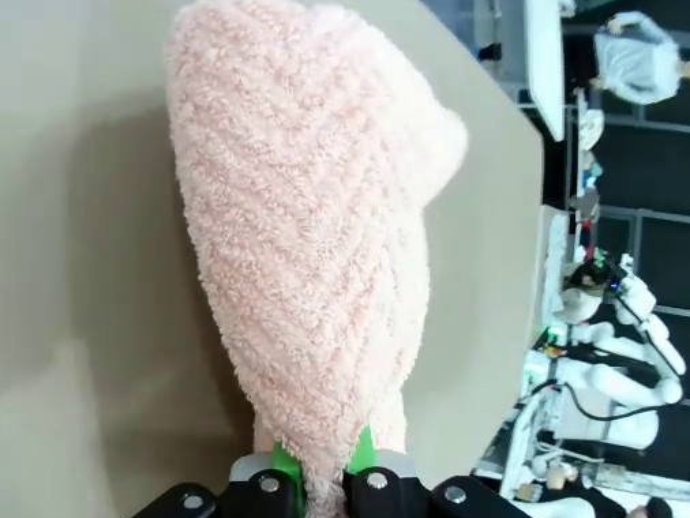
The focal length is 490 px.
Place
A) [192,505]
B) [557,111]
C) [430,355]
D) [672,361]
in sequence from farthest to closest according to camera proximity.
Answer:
[672,361] > [557,111] > [430,355] > [192,505]

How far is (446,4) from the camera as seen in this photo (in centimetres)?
267.2

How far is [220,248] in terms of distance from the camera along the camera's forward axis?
11.4 cm

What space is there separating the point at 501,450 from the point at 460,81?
2.079 m

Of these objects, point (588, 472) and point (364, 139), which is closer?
point (364, 139)

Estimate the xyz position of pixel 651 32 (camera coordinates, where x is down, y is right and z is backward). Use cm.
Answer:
(-144.4, 191.5, -245.1)

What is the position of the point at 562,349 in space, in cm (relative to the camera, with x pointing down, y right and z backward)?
(46.8, 116.4, -243.5)

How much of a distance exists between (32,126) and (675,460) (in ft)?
18.163

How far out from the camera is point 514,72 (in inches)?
39.73

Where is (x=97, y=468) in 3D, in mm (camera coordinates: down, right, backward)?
(82, -98, -166)

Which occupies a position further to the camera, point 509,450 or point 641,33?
point 641,33

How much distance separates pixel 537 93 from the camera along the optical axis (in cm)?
103.3

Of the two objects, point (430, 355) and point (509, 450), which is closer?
point (430, 355)

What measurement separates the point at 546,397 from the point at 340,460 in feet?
9.294

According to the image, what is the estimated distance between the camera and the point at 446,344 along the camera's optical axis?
1.713 feet

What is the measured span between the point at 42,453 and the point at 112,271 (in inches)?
2.88

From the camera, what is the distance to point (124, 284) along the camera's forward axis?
0.175 m

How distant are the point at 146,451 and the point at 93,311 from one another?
6.8cm

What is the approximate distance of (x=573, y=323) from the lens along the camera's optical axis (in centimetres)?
259.5

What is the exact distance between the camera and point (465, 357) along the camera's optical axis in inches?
23.64

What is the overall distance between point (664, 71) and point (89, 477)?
10.753 feet

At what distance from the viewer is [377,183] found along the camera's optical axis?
0.394ft

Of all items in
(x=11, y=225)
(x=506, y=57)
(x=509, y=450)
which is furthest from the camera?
(x=509, y=450)
